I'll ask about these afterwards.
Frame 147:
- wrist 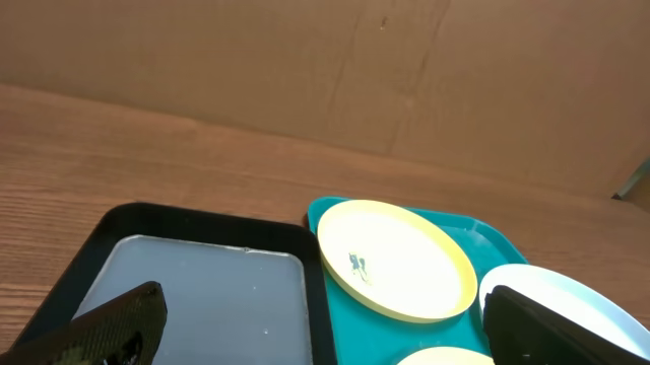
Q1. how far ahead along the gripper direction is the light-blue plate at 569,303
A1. 210mm.

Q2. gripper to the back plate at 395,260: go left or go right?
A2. Right.

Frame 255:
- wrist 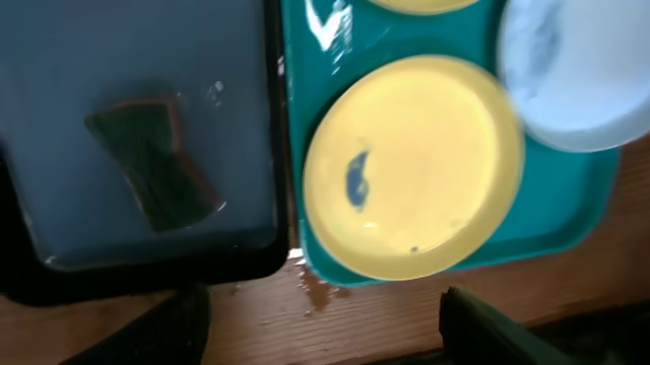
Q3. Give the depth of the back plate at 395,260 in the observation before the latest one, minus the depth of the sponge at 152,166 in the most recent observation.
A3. 162mm.

